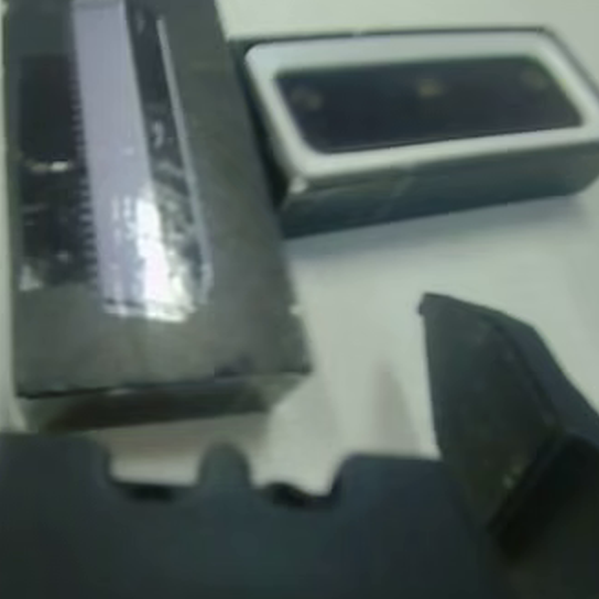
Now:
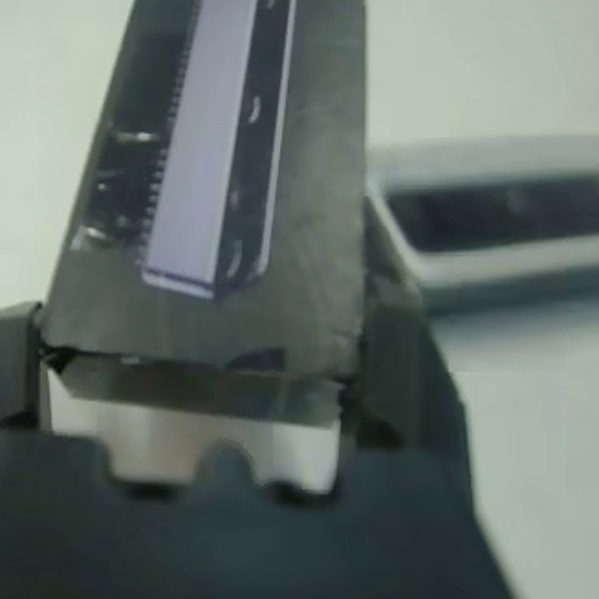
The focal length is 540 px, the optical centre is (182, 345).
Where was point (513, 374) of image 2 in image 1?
[421, 290]
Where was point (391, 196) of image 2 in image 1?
[281, 79]
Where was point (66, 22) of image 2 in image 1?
out of view
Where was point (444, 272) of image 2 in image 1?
[340, 171]
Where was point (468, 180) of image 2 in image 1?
[374, 63]
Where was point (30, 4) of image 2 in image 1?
out of view
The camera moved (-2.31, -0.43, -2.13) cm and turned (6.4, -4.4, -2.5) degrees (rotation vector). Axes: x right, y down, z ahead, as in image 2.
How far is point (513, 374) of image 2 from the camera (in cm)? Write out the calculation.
Match in image 1: (421, 290)
Lens distortion: small
With the camera's turn undone = (421, 290) rotated by (-6.4, 4.4, 2.5) degrees = (472, 361)
Shift in x = 472 - 513 = -41 px
Pixels from centre = 472 - 182 = 290 px
Depth = (focal length * move right - pixels from centre * move ahead) / shift = (540 * (-2.31) - 290 * (-2.13)) / (-41) = (-1247.4 - (-617.7)) / (-41) = -629.7 / (-41) = 15.4 cm
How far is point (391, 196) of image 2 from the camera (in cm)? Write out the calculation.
Match in image 1: (281, 79)
Lens distortion: small
With the camera's turn undone = (281, 79) rotated by (-6.4, 4.4, 2.5) degrees = (329, 152)
Shift in x = 329 - 391 = -62 px
Pixels from centre = 329 - 182 = 147 px
Depth = (focal length * move right - pixels from centre * move ahead) / shift = (540 * (-2.31) - 147 * (-2.13)) / (-62) = (-1247.4 - (-313.11)) / (-62) = -934.29 / (-62) = 15.1 cm
